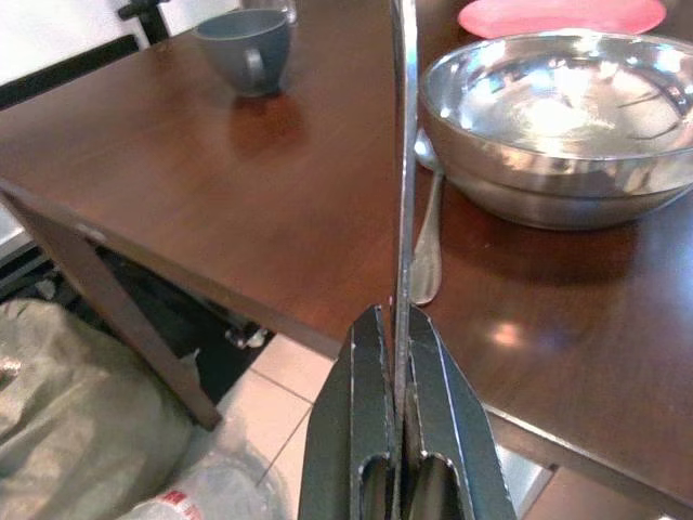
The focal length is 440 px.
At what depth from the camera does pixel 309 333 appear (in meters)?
0.235

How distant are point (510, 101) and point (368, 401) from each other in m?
0.275

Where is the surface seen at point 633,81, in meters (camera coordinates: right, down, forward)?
(0.174, -0.109, 0.268)

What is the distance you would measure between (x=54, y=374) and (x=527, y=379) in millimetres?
624

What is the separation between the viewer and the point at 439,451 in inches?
2.59

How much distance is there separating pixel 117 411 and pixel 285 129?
46.4cm

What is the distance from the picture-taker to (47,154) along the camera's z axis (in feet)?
1.386

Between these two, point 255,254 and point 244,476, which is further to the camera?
point 244,476

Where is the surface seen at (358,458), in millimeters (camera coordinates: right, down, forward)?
(1, 30, 65)

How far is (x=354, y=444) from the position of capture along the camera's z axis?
6.7 centimetres

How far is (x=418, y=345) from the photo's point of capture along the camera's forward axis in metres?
0.083

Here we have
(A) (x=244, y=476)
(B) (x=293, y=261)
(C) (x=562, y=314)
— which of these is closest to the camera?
(C) (x=562, y=314)

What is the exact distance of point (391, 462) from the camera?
0.219ft

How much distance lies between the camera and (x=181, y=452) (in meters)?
0.732

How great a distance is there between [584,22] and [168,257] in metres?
0.487

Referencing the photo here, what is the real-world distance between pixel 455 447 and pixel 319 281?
0.625 ft

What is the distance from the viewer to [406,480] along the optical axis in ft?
0.226

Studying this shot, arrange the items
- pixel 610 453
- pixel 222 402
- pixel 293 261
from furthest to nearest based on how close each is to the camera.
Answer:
pixel 222 402 → pixel 293 261 → pixel 610 453

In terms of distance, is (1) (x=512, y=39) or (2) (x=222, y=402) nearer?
(1) (x=512, y=39)

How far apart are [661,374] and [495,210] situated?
113 millimetres

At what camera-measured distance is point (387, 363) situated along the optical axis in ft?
0.264

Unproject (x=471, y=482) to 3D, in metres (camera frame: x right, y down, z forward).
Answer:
(0.018, 0.033, 0.065)

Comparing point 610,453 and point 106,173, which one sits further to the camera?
point 106,173
